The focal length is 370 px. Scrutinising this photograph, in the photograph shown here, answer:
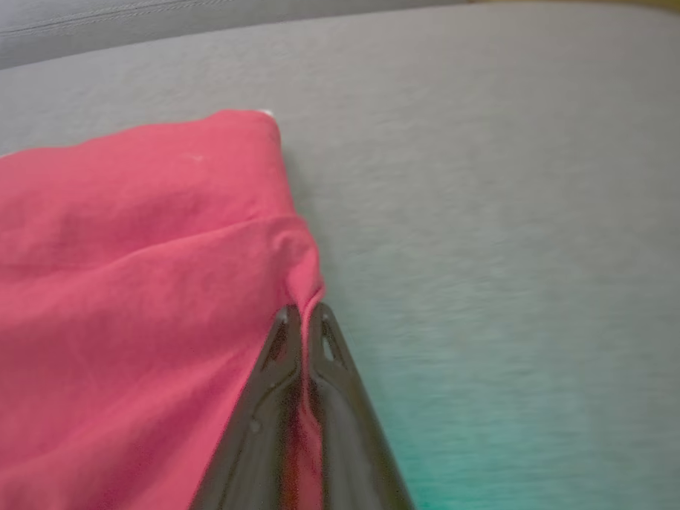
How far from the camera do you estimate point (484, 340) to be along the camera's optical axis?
121mm

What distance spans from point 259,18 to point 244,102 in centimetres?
23.1

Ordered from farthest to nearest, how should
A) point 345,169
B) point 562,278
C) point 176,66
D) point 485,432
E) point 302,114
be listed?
1. point 176,66
2. point 302,114
3. point 345,169
4. point 562,278
5. point 485,432

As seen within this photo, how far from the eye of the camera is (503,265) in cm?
13.6

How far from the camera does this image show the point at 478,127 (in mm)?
175

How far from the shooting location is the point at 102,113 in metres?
0.194

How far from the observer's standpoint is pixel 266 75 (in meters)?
0.206

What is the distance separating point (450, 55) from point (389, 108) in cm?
5.8

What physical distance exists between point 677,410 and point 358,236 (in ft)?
0.366

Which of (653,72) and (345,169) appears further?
(653,72)

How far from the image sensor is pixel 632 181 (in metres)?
0.158

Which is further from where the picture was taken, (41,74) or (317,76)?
(41,74)

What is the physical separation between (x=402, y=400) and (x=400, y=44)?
196 mm

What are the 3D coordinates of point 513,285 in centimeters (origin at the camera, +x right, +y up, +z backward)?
(5.9, -1.1, -13.2)

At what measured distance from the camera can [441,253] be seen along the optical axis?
139 millimetres

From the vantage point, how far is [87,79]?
0.220m

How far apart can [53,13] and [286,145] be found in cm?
38.7

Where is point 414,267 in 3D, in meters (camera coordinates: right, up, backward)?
(0.026, -0.005, -0.136)

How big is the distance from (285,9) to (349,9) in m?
0.061

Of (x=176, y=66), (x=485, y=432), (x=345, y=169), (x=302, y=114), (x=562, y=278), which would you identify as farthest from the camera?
(x=176, y=66)

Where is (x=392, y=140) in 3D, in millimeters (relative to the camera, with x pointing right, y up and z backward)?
(23, 51, -172)

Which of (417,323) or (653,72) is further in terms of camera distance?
(653,72)

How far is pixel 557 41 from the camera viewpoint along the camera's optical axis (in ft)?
0.716
